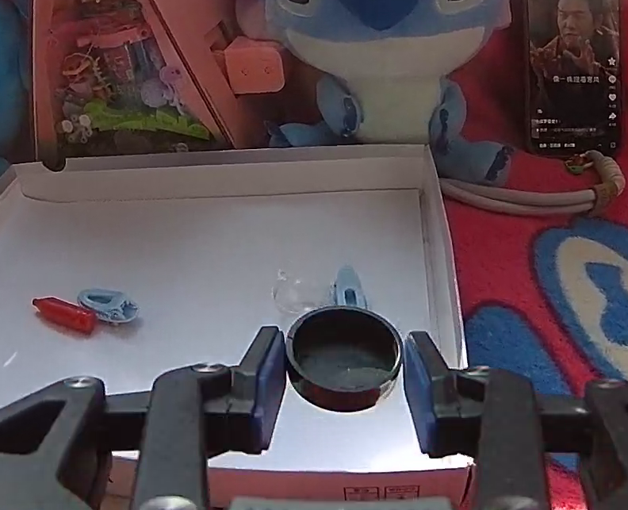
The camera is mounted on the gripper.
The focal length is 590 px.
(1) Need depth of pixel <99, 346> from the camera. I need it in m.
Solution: That's 0.29 meters.
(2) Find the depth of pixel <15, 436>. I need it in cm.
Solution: That's 8 centimeters.
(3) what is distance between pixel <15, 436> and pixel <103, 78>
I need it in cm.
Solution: Straight line: 37 centimeters.
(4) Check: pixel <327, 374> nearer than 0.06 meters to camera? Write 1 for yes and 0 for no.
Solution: 0
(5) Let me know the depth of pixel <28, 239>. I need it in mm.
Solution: The depth is 367 millimeters.
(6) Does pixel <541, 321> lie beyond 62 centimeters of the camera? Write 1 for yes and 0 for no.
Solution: 0
